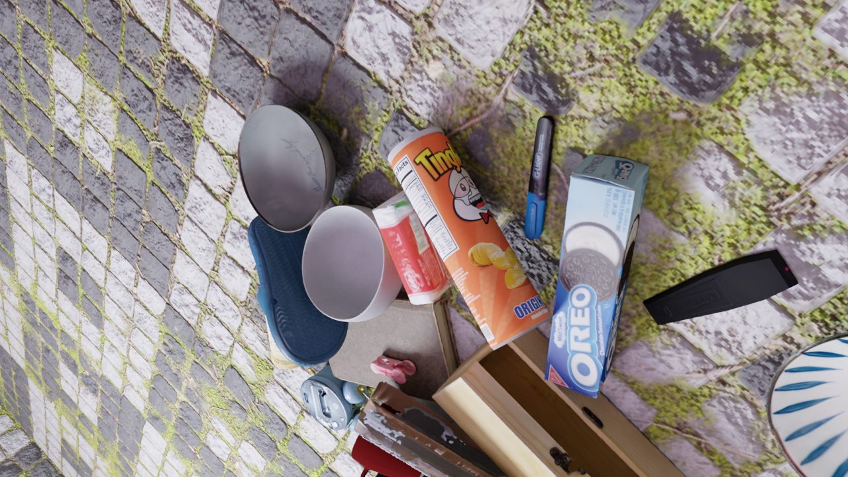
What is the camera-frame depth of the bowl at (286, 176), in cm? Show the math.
Opposite edges: (284, 106), (284, 232)
Physical size across the view ≈ 14.7 cm
Apparent size = 232 − 106 = 126 px
Focal length ≈ 610 px
Distance = focal length × physical size ÷ apparent size = 610 × 14.7 ÷ 126 = 71.2 cm
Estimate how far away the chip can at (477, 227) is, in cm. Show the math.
Opposite edges: (411, 134), (523, 334)
Physical size across the view ≈ 21.8 cm
Apparent size = √((523 − 411)² + (334 − 134)²) = 229 px
Distance = focal length × physical size ÷ apparent size = 610 × 21.8 ÷ 229 = 58.1 cm
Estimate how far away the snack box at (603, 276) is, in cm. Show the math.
Opposite edges: (613, 156), (568, 388)
Physical size across the view ≈ 21.6 cm
Apparent size = √((613 − 568)² + (388 − 156)²) = 236 px
Distance = focal length × physical size ÷ apparent size = 610 × 21.6 ÷ 236 = 55.8 cm
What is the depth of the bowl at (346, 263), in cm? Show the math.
Opposite edges: (351, 205), (351, 322)
Physical size across the view ≈ 13.6 cm
Apparent size = 322 − 205 = 117 px
Distance = focal length × physical size ÷ apparent size = 610 × 13.6 ÷ 117 = 70.9 cm
